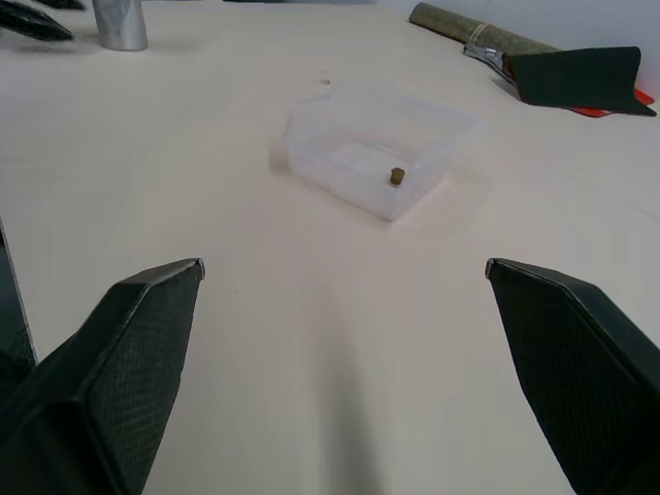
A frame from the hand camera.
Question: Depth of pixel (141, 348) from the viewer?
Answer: 66 millimeters.

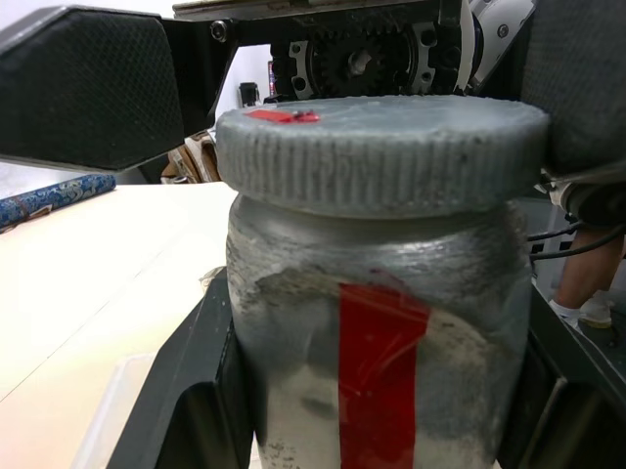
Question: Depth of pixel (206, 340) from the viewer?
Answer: 64 millimeters.

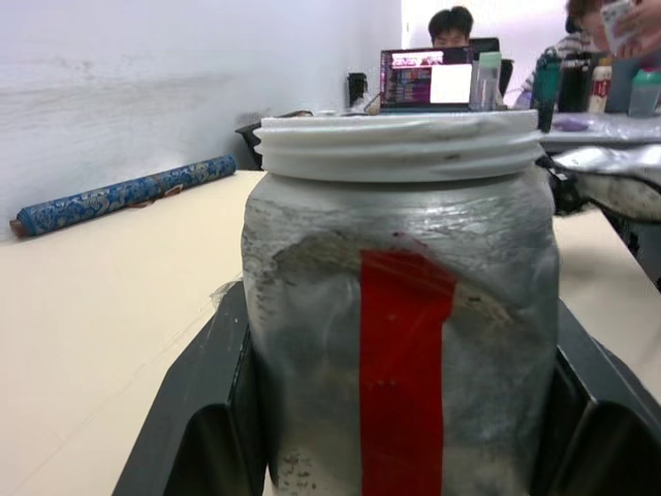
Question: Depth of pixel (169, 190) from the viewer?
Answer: 818 millimeters.

